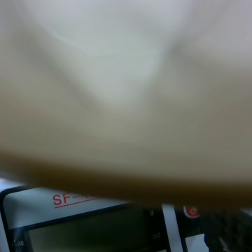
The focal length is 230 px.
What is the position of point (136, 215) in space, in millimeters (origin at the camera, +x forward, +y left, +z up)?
(99, -4, -39)

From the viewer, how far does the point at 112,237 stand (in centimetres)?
9.8

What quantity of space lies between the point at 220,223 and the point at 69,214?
60 millimetres

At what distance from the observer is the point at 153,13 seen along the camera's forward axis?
0.091 m

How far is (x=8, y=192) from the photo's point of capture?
0.091 meters

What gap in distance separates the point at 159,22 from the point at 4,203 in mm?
98

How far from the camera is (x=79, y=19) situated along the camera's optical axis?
0.290 ft

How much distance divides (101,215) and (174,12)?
0.291 ft

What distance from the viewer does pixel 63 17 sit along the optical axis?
0.286 feet

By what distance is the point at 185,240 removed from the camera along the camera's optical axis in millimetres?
103

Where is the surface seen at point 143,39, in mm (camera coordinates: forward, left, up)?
(91, -6, 34)

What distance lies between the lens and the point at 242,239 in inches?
3.08

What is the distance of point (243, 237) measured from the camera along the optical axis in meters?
0.078

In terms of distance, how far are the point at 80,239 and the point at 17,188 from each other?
1.37 inches
